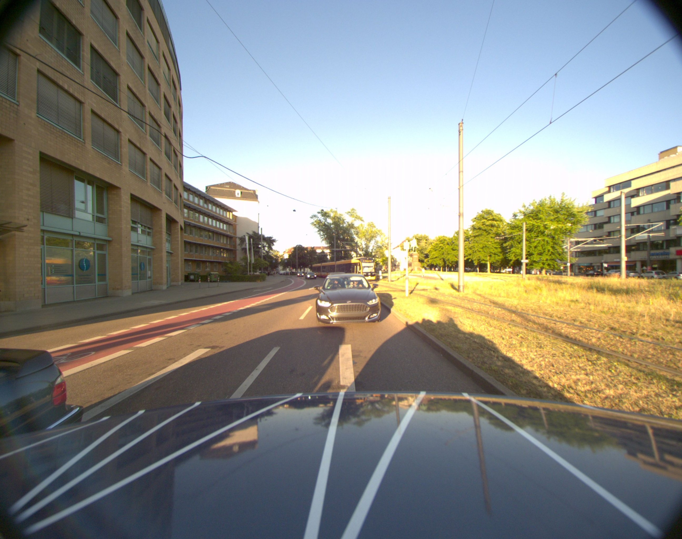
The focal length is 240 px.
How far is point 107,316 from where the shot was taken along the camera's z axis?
9.70 meters

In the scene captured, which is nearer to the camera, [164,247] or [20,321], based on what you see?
[20,321]

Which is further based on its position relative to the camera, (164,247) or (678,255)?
(678,255)

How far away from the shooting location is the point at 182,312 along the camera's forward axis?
11.2m

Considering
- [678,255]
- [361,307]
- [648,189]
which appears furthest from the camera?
[648,189]

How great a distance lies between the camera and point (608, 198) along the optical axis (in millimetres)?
61979

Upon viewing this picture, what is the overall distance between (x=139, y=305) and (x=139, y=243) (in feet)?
26.8

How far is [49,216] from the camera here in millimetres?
11297

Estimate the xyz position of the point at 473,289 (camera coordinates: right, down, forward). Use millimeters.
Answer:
(10418, 1352, 19057)

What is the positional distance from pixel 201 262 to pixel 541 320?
50571mm

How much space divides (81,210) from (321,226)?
175 feet

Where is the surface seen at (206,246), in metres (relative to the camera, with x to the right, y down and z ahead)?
(-26.88, -5.03, 47.56)

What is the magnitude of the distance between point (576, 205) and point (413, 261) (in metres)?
39.3

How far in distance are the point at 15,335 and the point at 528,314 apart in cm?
1642

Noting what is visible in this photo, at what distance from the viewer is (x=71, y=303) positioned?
1234 centimetres

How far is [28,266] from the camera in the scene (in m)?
9.82

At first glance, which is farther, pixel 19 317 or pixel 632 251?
pixel 632 251

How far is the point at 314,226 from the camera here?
68.1 metres

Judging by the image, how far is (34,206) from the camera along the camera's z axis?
10.1 metres

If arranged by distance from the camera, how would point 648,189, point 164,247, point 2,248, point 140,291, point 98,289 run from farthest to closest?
point 648,189
point 164,247
point 140,291
point 98,289
point 2,248

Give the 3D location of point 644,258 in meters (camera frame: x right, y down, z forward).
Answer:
(64.38, -2.97, 50.97)

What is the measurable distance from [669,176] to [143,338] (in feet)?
274

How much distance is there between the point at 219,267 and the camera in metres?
51.9
